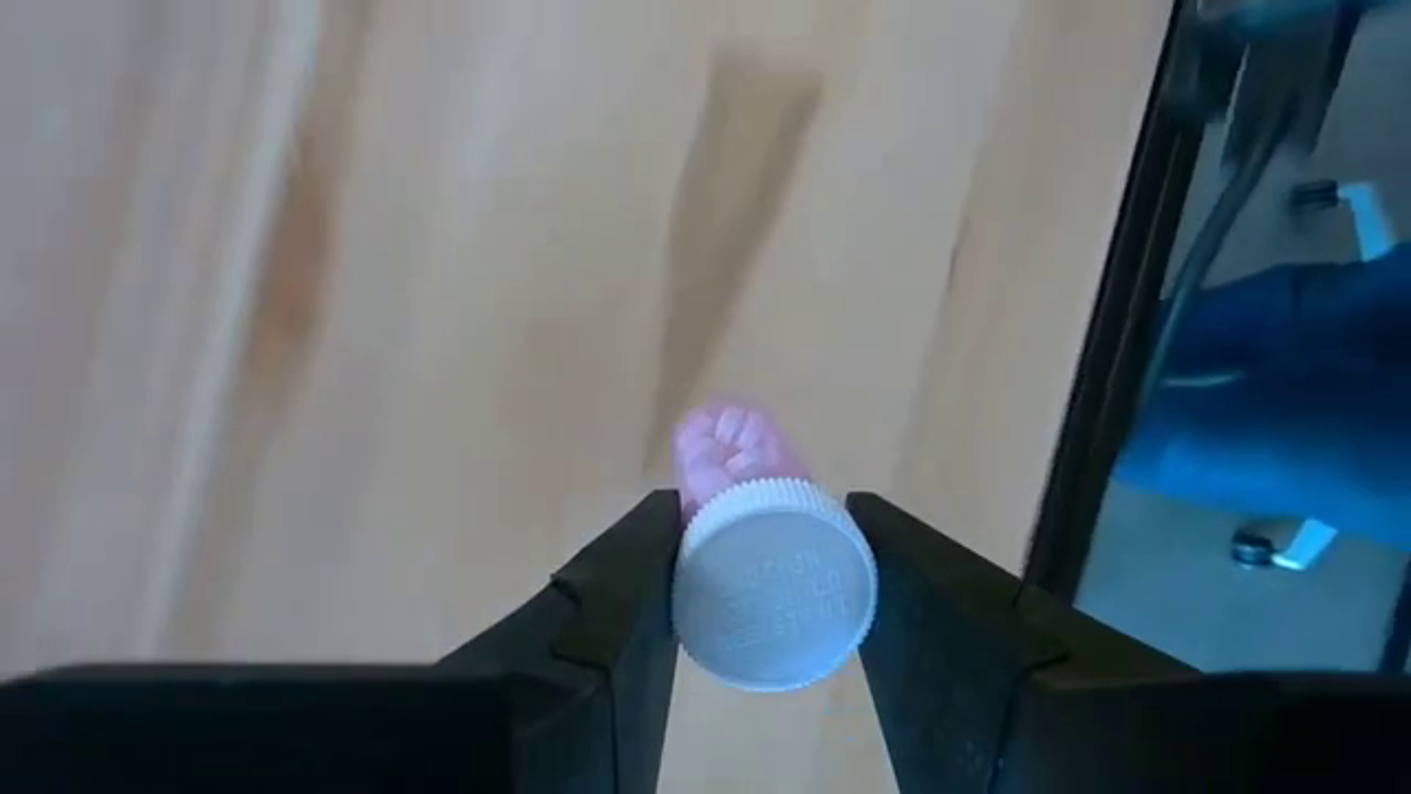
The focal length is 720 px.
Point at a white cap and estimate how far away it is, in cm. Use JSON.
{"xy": [777, 565], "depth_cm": 8.8}
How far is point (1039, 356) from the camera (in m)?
0.223
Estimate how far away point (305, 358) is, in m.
0.177
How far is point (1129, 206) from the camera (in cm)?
22.2
